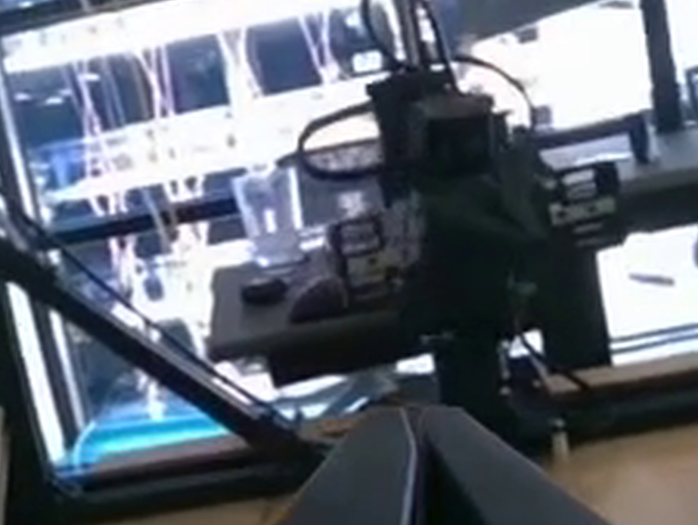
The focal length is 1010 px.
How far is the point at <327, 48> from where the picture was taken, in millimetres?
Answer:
3163 mm
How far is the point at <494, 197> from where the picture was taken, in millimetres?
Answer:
623 mm
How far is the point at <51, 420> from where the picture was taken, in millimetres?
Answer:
811 mm
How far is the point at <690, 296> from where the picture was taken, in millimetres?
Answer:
2667 mm
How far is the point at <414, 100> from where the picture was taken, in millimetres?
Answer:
687 mm
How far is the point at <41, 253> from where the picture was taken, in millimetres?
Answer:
782 mm
